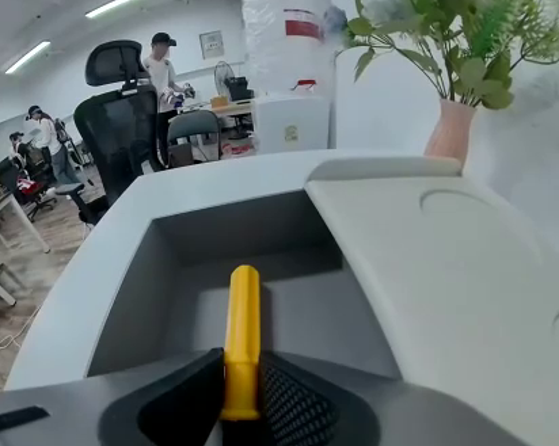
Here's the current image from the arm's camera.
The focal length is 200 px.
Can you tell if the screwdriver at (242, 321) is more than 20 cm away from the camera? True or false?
False

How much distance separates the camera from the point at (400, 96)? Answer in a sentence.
It's 43.9 cm away.

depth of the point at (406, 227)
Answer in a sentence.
The point at (406, 227) sits about 9.6 cm away.

